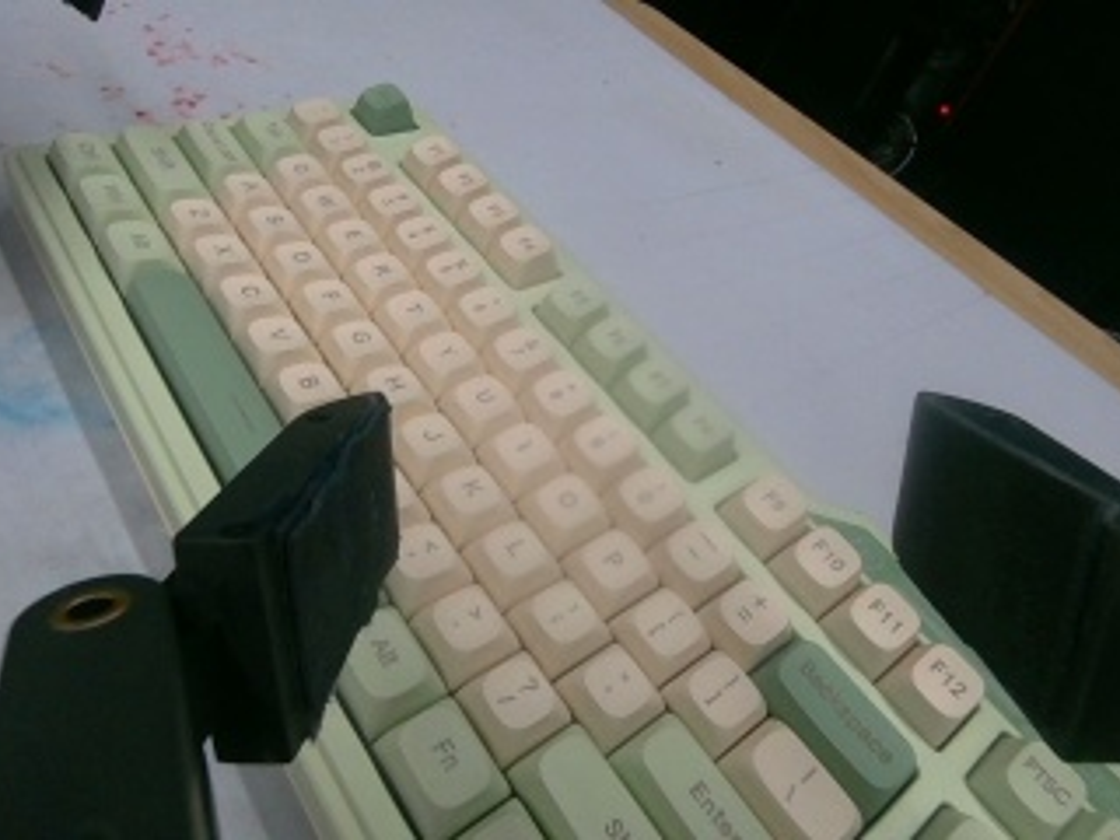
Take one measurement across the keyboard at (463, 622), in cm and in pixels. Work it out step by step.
Actual size ≈ 13.8 cm
Edge pixels: (301, 794), (692, 383)
Size in the image = √((692 − 301)² + (794 − 383)²) = 567 px
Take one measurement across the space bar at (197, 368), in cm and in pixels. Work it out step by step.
Actual size ≈ 1.7 cm
Edge pixels: (170, 384), (234, 348)
Size in the image = √((234 − 170)² + (384 − 348)²) = 73 px
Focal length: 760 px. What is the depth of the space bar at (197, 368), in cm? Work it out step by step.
Distance from the camera = focal length × actual size ÷ size in the image = 760 × 1.7 ÷ 73 = 17.7 cm
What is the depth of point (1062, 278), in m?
1.551
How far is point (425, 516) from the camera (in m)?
0.177
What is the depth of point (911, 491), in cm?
9.8
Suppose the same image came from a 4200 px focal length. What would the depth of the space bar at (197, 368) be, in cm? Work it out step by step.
Distance from the camera = focal length × actual size ÷ size in the image = 4200 × 1.7 ÷ 73 = 97.8 cm
